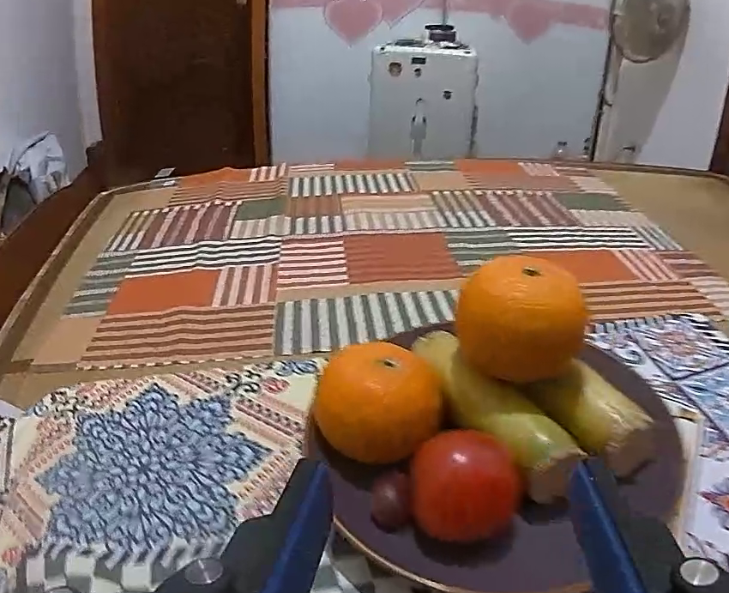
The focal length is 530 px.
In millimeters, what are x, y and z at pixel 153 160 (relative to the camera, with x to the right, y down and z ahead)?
(-1151, -728, 2614)

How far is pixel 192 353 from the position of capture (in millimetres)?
669

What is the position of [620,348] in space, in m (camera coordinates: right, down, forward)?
(0.183, 0.036, 0.345)

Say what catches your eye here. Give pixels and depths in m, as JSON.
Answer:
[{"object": "dark purple plate", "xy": [505, 568], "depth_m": 0.193}, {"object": "red tomato", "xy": [466, 487], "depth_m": 0.194}, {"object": "fan", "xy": [651, 8], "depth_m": 1.427}, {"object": "striped patchwork mat", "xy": [368, 246], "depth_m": 0.917}, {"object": "white appliance", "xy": [424, 96], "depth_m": 1.699}]

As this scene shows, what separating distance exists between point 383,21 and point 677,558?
2155mm

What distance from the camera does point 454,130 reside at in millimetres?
1753

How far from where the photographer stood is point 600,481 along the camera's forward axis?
95 mm

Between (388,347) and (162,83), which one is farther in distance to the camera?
(162,83)

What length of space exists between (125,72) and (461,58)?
5.786ft

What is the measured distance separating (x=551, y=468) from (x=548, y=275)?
90 millimetres

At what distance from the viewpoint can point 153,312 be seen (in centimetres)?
75.5

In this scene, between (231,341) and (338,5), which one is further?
(338,5)

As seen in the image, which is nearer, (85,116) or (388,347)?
(388,347)

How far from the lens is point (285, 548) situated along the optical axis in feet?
0.28

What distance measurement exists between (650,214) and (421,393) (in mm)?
1078

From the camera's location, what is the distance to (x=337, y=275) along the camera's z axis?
0.83 metres

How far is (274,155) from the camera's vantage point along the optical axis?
212.9cm

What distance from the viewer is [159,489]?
0.26 meters
